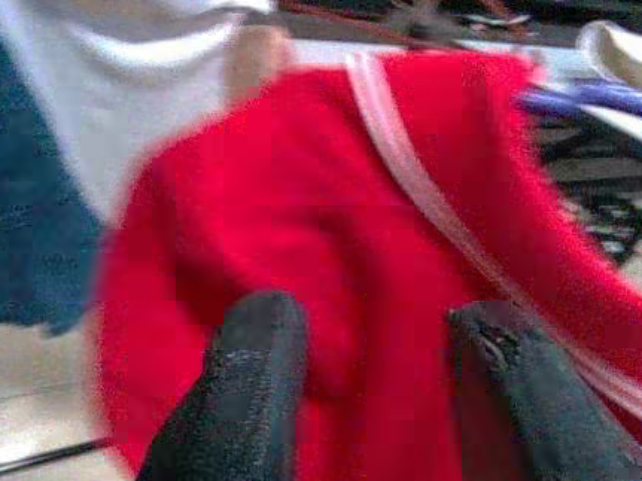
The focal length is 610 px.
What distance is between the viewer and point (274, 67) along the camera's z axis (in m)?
0.532

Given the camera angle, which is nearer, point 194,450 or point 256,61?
point 194,450

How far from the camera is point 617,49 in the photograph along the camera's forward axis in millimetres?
786

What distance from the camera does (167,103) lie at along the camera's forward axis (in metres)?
0.587

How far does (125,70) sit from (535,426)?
58.4cm

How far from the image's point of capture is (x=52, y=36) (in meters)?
0.585

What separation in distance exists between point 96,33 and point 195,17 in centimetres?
10.2

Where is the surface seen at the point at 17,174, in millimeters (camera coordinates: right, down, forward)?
(-265, -57, 534)

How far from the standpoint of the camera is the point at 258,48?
53.8cm

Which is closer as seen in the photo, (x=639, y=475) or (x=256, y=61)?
(x=639, y=475)

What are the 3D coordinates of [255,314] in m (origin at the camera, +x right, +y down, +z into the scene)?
(-0.009, 0.010, 0.083)

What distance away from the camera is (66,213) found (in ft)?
1.801

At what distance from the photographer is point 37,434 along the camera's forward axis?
927 mm

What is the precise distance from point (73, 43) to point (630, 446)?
619mm

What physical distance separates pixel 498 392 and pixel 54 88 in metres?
0.631

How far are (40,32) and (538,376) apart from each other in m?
0.629

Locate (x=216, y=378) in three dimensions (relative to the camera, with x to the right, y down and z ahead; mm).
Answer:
(-12, 16, 70)

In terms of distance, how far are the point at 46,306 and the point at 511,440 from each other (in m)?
0.590

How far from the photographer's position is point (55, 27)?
0.579 metres

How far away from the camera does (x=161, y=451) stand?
0.063 metres
